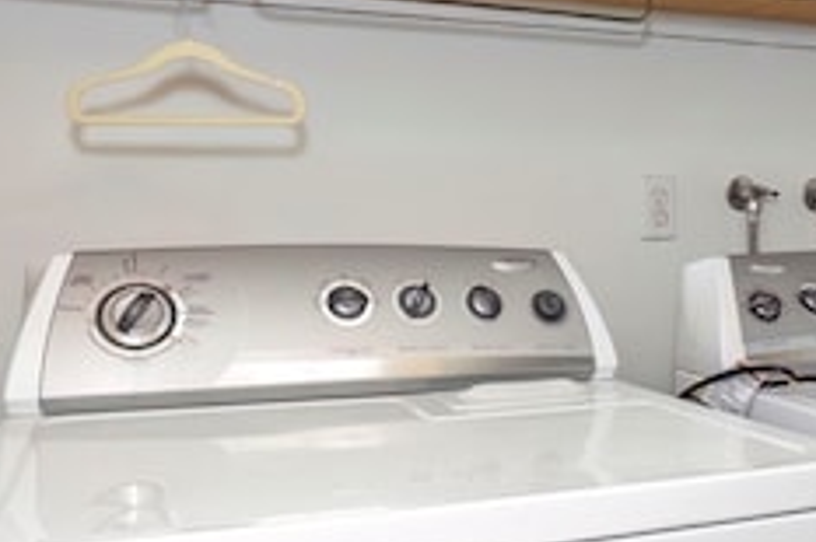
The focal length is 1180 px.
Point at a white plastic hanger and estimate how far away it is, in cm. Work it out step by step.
Pixel: (183, 120)
Endpoints: (68, 92), (306, 96)
Size in pixels = sqrt((306 - 68)^2 + (96 - 92)^2) = 238 px
True size ≈ 37.5 cm
Depth = focal length * true size / size in pixels = 1180 * 37.5 / 238 = 185.9 cm
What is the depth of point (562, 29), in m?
2.28
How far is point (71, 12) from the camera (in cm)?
196.1
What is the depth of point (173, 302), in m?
1.67
